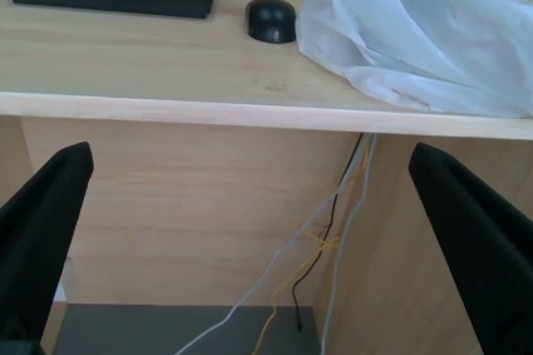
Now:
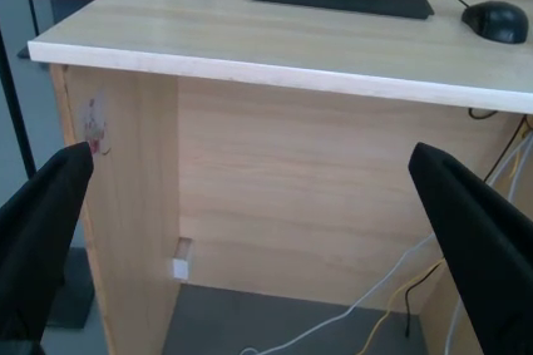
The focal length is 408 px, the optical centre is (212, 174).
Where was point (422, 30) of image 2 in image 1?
[186, 32]
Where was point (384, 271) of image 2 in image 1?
[268, 269]
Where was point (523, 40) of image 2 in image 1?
[292, 39]
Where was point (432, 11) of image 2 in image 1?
[213, 9]
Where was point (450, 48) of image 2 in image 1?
[203, 51]
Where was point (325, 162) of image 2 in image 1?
[187, 166]
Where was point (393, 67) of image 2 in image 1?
[112, 77]
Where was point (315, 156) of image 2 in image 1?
[175, 160]
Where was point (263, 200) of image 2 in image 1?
[132, 209]
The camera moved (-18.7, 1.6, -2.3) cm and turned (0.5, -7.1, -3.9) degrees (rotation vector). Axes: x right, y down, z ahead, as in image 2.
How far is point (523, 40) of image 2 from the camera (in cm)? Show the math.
Match in image 1: (292, 39)
Lens distortion: too large to triangulate
Estimated depth ≈ 40.7 cm
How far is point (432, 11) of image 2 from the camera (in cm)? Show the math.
Match in image 1: (213, 9)
Lens distortion: too large to triangulate
Estimated depth ≈ 45.0 cm
